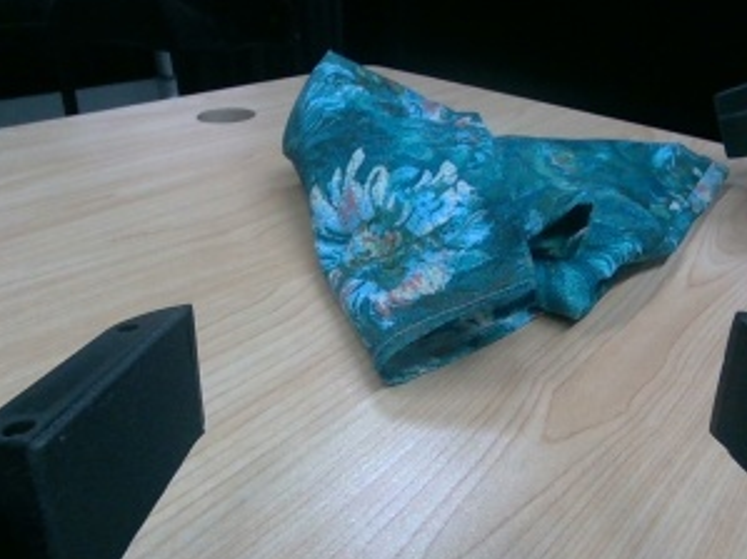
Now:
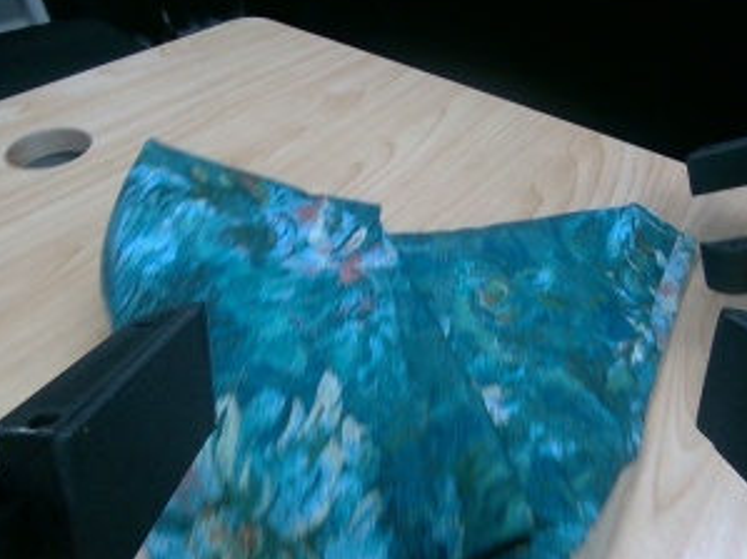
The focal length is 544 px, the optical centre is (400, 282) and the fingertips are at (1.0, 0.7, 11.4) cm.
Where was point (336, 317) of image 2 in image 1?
[452, 141]
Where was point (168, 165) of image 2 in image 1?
[341, 64]
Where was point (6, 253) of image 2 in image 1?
[202, 155]
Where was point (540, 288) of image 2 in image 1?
[598, 159]
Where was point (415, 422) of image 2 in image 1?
[507, 192]
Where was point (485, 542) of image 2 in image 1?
[558, 212]
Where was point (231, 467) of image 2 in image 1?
[382, 199]
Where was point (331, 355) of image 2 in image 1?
[449, 154]
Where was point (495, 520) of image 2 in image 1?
[566, 202]
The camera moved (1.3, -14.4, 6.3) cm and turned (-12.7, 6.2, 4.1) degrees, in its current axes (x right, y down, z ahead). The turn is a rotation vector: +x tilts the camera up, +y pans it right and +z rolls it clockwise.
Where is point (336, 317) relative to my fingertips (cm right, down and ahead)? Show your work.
Match in image 1: (452, 141)
Lens distortion: small
Without the rotation = (452, 141) rotated by (12.7, -6.2, -4.1) degrees = (379, 1)
Parallax in y = 1 - 317 = -316 px
Pixels from centre = 1 - 282 = -281 px
Depth = (focal length · move down - pixels from centre · move ahead) / parallax = (544 · (-14.4) - (-281) · 6.3) / (-316) = (-7833.6 - (-1770.3)) / (-316) = -6063.3 / (-316) = 19.2 cm
Right of the camera = (x - centre x) · depth / focal length = (336 - 400) · 19.2 / 544 = -2.3 cm
Down from the camera = (y - centre y) · depth / focal length = (317 - 282) · 19.2 / 544 = 1.2 cm
Offset = (right, down, depth) - fingertips = (-2.3, 1.2, 19.2) - (1.0, 0.7, 11.4) = (-3.3, 0.5, 7.8) cm
Would closing now pinch that exact spot? no
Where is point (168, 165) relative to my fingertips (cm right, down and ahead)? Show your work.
Match in image 1: (341, 64)
Lens distortion: small
Without the rotation = (341, 64) rotated by (12.7, -6.2, -4.1) degrees = (246, -91)
Parallax in y = -91 - 165 = -256 px
Pixels from centre = -91 - 282 = -373 px
Depth = (focal length · move down - pixels from centre · move ahead) / parallax = (544 · (-14.4) - (-373) · 6.3) / (-256) = (-7833.6 - (-2349.9)) / (-256) = -5483.7 / (-256) = 21.4 cm
Right of the camera = (x - centre x) · depth / focal length = (168 - 400) · 21.4 / 544 = -9.1 cm
Down from the camera = (y - centre y) · depth / focal length = (165 - 282) · 21.4 / 544 = -4.6 cm
Offset = (right, down, depth) - fingertips = (-9.1, -4.6, 21.4) - (1.0, 0.7, 11.4) = (-10.1, -5.3, 10.0) cm
Would closing now pinch that exact spot? no
